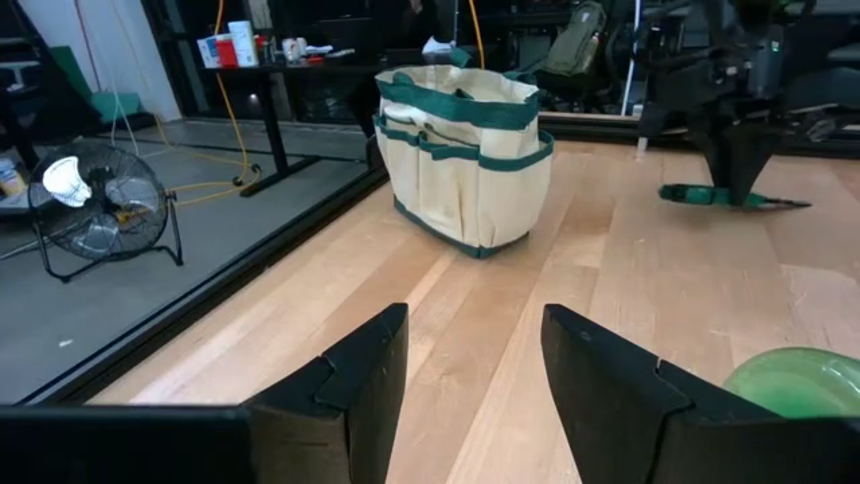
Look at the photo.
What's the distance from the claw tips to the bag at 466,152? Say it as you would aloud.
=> Twenty-six centimetres
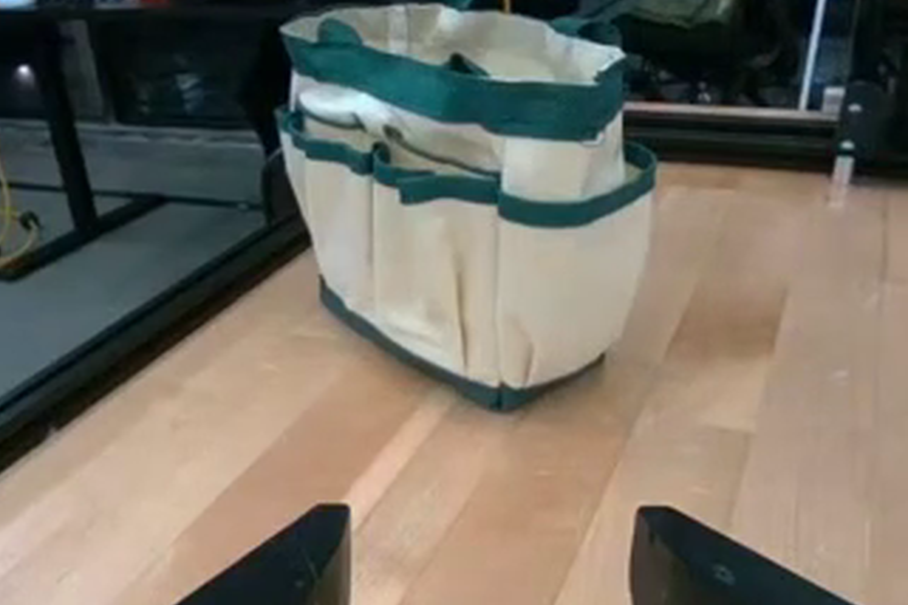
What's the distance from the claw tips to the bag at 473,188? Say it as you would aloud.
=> Twenty-six centimetres
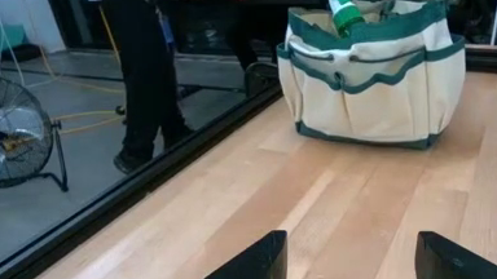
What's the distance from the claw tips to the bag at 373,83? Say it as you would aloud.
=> Twenty-nine centimetres
